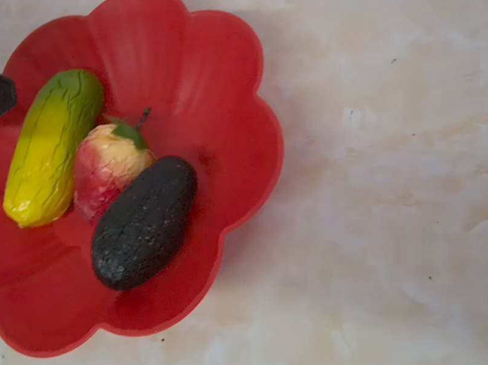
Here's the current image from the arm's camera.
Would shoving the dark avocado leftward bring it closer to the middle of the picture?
no
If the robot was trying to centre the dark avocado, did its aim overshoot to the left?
no
